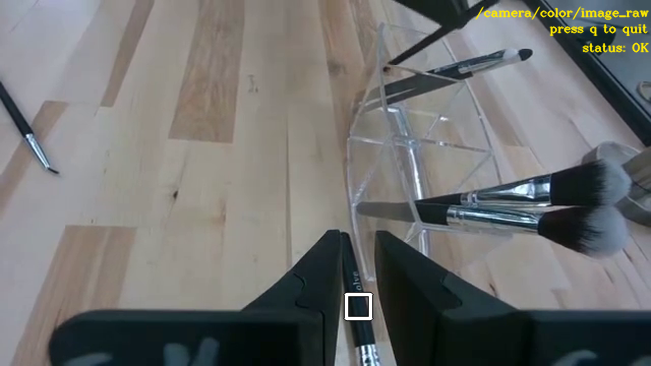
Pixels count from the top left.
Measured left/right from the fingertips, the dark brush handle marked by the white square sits 0.9 centimetres right.
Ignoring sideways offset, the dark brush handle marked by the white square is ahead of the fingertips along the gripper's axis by 6.9 centimetres.
